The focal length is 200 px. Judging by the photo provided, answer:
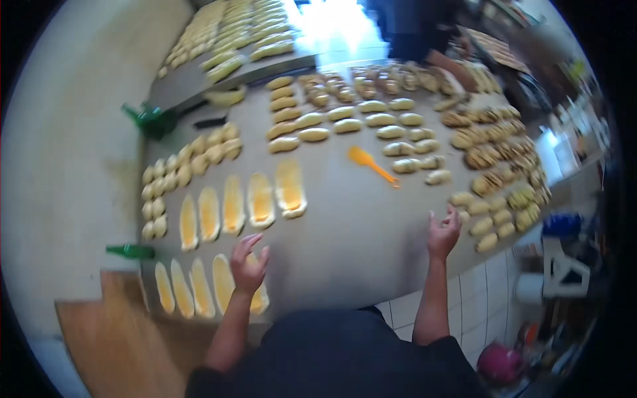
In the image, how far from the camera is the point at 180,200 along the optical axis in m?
0.677

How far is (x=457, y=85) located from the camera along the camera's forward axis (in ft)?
1.905

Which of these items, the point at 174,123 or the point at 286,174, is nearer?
the point at 286,174

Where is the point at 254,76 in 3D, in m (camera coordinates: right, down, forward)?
(-0.222, -0.522, 0.724)

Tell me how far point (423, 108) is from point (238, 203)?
0.732 meters

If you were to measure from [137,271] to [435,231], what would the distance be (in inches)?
42.88

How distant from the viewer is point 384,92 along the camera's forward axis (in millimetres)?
634

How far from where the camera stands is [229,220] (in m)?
0.612

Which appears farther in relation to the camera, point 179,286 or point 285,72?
point 285,72

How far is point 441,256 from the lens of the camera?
1.244 feet

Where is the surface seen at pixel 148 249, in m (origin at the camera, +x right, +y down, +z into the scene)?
(-0.665, 0.207, 0.646)

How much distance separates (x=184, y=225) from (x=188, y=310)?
0.315m

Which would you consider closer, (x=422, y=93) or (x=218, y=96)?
(x=422, y=93)

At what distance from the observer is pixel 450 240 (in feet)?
1.255

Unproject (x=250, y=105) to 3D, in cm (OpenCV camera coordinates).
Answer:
(-22.2, -37.5, 72.0)

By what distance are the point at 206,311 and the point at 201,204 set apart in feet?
1.228

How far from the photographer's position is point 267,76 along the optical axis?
721mm

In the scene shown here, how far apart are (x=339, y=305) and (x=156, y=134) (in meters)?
1.073

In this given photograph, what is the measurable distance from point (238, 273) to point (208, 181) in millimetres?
414

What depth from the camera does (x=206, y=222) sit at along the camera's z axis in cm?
63.0

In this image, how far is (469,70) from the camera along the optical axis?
574 mm
